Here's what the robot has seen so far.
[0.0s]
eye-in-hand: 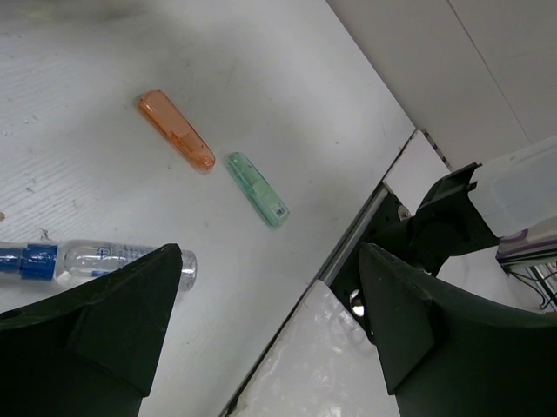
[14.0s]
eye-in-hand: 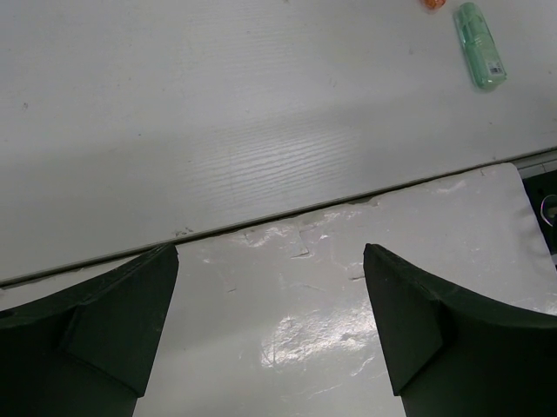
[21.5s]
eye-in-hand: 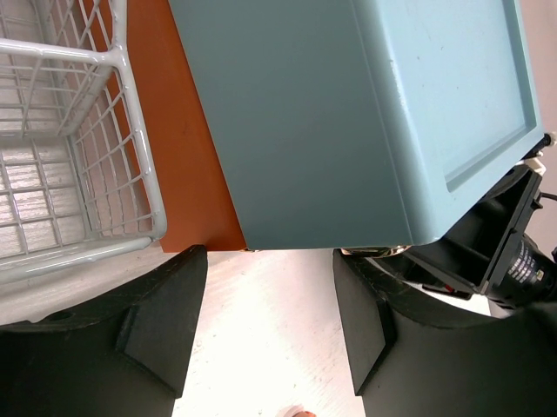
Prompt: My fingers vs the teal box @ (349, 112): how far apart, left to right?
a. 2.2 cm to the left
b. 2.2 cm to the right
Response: b. 2.2 cm to the right

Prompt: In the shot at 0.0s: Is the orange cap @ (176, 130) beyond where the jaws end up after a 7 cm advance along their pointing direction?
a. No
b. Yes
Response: b. Yes

